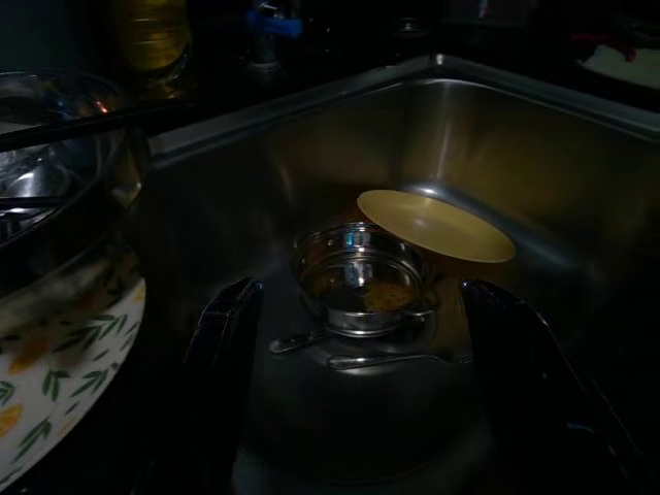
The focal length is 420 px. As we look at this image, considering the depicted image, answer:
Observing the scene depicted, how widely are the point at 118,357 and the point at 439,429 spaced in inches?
12.77

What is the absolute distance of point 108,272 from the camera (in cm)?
22.0

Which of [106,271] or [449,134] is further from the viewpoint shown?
[449,134]

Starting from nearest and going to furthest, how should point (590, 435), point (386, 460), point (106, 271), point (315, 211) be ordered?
1. point (590, 435)
2. point (106, 271)
3. point (386, 460)
4. point (315, 211)

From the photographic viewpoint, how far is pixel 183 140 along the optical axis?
421 mm

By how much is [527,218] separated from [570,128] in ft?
0.42

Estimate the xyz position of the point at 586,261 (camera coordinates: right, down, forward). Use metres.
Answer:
(0.317, 0.024, 0.513)

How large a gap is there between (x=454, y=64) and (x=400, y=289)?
0.33m

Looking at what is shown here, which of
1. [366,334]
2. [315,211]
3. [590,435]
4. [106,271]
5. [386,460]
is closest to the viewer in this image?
[590,435]

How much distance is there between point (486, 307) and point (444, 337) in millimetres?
404

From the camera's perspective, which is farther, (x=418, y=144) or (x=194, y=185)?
(x=418, y=144)

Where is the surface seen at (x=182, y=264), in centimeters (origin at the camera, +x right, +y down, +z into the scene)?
(-16.0, 2.3, 43.8)

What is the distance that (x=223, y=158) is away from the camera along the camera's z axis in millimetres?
441

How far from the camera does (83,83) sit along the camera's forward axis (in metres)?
0.22

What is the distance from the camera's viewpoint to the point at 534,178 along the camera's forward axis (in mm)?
537

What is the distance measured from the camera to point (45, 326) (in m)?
0.20

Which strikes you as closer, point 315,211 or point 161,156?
point 161,156

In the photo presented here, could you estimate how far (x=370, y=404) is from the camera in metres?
0.42

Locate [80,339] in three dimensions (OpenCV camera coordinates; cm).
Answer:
(-12.1, 4.7, 19.7)

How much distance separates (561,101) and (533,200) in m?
0.13

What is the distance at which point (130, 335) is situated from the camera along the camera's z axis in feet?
0.62

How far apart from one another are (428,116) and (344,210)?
17.4 cm

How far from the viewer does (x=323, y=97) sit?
1.655 feet
